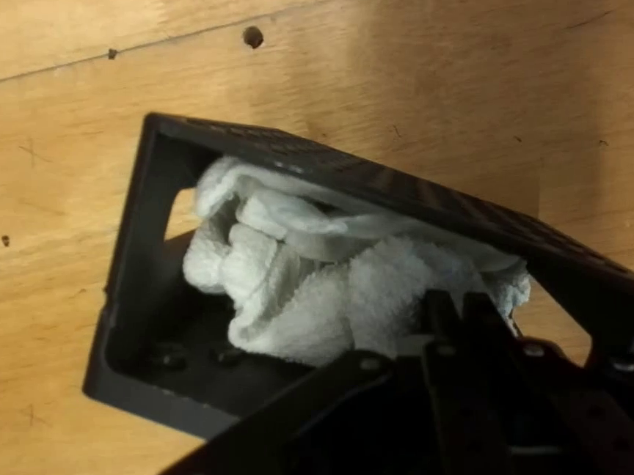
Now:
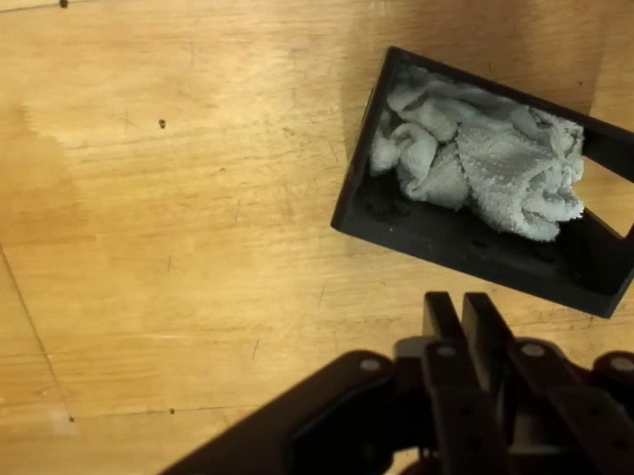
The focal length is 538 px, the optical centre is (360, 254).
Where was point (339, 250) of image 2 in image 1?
hidden
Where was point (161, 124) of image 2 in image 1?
[5, 240]
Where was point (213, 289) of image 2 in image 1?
[88, 444]
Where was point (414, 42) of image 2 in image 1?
[294, 111]
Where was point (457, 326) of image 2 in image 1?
on the gripper
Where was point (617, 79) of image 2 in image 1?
[567, 129]
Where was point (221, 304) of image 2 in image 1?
[100, 463]
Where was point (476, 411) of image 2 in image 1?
on the gripper
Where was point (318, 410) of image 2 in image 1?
on the gripper
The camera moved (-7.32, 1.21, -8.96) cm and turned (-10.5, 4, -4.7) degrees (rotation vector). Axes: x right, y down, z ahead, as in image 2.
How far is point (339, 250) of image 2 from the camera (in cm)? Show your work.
Match in image 1: hidden, so can't triangulate
Estimated depth ≈ 38.2 cm
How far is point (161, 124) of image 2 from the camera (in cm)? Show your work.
Match in image 1: (5, 240)
Lens distortion: small
Corrected for the turn = (5, 240) rotated by (10.5, -4, 4.7) degrees = (-56, 103)
Disparity in x = -56 - 161 = -217 px
Pixels from centre = -56 - 360 = -416 px
Depth = (focal length × move right - pixels from centre × move ahead) / disparity = (538 × (-7.32) - (-416) × (-8.96)) / (-217) = (-3938.16 - 3727.36) / (-217) = -7665.52 / (-217) = 35.3 cm
